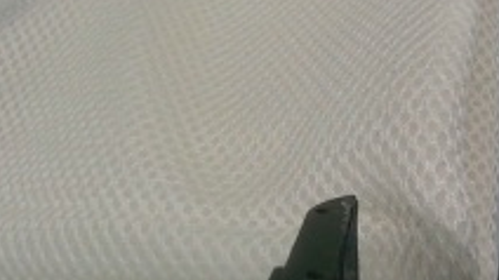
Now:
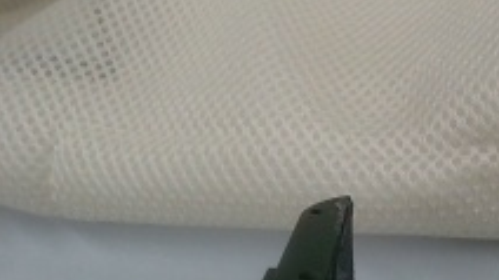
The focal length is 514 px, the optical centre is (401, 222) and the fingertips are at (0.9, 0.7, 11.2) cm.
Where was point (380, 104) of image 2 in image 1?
[245, 168]
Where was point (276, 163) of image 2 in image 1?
[123, 240]
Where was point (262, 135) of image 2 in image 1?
[110, 207]
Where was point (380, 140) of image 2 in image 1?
[241, 210]
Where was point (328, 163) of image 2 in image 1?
[179, 239]
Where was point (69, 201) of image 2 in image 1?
out of view
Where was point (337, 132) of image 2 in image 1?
[194, 202]
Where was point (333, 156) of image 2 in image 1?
[185, 231]
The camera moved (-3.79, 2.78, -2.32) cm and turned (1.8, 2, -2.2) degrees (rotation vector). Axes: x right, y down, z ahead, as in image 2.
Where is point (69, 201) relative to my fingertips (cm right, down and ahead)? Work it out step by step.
Match in image 1: out of view, so can't triangulate
Estimated depth ~ 18.1 cm
Right of the camera = (x - centre x) * depth / focal length = (69 - 401) * 18.1 / 514 = -11.7 cm
Down from the camera = (y - centre y) * depth / focal length = (201 - 222) * 18.1 / 514 = -0.7 cm
Offset = (right, down, depth) - fingertips = (-11.7, -0.7, 18.1) - (0.9, 0.7, 11.2) = (-12.6, -1.4, 6.9) cm
Is that point where the fingertips would close? no
